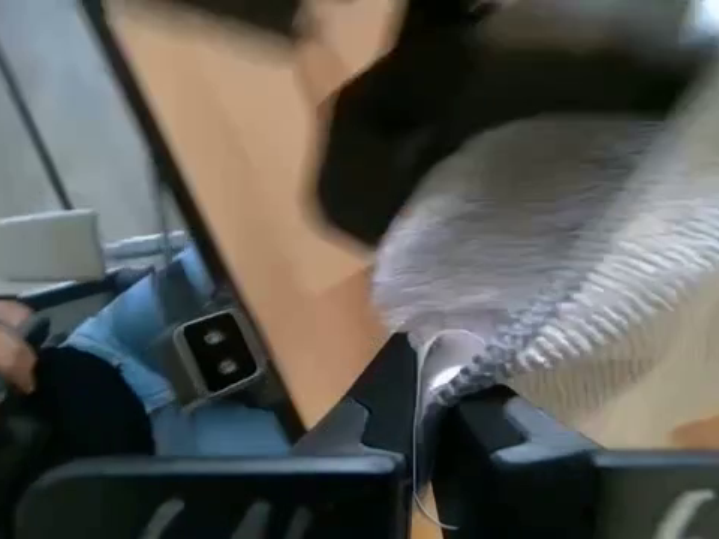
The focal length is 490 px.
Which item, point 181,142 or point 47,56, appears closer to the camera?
point 181,142

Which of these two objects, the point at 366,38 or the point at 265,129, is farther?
the point at 265,129

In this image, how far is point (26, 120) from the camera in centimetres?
178.7

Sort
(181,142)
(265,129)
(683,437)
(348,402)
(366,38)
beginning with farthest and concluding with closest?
(181,142) > (265,129) > (366,38) > (683,437) > (348,402)

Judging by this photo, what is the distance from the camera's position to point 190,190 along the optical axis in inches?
12.48

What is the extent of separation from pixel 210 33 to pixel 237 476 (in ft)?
1.002

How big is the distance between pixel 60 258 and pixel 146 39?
1.537ft

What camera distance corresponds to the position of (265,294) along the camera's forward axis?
11.73 inches

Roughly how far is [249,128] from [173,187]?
3.09 inches

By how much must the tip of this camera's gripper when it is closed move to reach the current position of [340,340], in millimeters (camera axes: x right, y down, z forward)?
(-23, 21, 165)

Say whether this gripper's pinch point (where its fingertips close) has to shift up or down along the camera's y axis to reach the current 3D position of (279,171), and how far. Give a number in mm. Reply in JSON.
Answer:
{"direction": "up", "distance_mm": 75}

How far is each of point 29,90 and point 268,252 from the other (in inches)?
77.55

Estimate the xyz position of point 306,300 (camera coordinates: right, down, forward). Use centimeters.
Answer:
(-3.0, 1.8, 28.2)

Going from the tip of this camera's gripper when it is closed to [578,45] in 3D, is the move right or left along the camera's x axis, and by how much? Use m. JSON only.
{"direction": "right", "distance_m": 0.032}

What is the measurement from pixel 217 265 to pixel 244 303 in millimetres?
31

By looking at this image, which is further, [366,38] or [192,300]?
[192,300]

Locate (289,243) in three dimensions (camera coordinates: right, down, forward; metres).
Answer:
(-0.040, -0.015, 0.282)

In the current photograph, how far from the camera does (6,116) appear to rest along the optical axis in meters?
1.837

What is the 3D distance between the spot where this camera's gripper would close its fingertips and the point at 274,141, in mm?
199

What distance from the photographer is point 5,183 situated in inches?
76.10

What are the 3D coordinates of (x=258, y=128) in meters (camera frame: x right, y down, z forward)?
(-0.058, -0.081, 0.279)

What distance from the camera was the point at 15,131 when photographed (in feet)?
5.983

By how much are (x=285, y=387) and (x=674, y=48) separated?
0.860ft

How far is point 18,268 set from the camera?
2.350ft

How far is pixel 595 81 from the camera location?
0.329 feet

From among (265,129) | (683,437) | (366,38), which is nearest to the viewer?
(683,437)

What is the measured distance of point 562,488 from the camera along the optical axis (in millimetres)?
42
